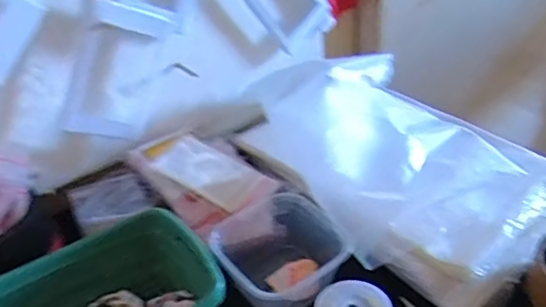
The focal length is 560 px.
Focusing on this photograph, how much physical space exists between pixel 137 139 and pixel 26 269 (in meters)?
0.192

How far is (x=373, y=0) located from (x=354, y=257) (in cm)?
43.1

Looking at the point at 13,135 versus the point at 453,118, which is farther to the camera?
the point at 453,118

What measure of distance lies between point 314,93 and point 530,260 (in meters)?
0.304

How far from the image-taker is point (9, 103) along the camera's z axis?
587mm

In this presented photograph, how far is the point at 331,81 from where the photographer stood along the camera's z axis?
0.670m

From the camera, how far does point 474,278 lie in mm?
529

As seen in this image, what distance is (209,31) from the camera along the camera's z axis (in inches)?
27.45

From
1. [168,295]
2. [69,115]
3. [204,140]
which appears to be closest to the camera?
[168,295]

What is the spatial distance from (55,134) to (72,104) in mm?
38

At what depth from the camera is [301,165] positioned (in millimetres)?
643

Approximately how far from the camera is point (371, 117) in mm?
637

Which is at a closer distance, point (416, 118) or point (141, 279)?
point (141, 279)

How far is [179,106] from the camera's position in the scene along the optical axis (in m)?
0.713

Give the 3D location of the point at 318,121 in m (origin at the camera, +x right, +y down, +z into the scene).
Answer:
(0.053, -0.037, 0.644)

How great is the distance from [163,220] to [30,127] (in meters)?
0.179

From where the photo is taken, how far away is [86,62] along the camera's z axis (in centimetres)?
60.7

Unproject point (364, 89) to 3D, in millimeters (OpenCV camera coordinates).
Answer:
(111, -77, 674)

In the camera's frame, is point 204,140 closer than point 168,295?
No

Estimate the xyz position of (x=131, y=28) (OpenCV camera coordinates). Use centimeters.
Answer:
(-14.5, -12.8, 60.0)

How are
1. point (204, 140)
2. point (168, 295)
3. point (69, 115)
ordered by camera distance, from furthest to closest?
point (204, 140) → point (69, 115) → point (168, 295)

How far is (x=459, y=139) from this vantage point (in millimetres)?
623

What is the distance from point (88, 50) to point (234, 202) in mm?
218
